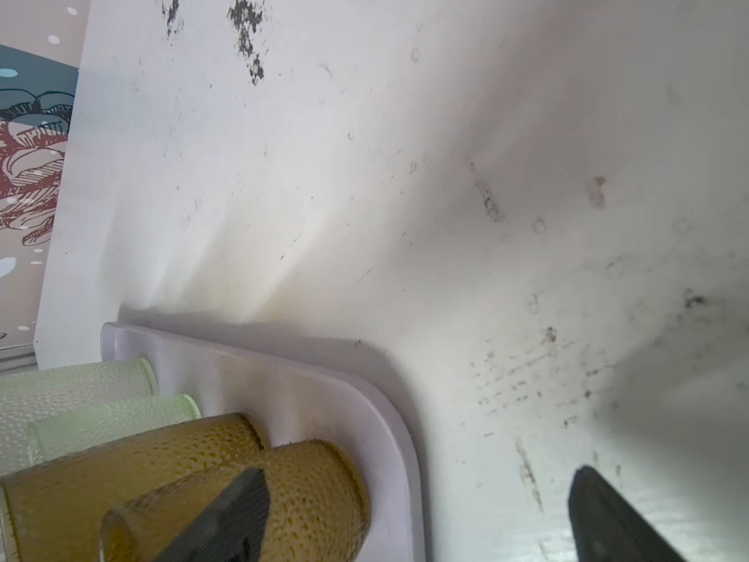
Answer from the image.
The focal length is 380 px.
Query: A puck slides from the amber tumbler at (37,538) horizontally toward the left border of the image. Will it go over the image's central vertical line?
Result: no
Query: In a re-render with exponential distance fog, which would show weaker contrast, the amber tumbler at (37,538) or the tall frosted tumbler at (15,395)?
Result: the tall frosted tumbler
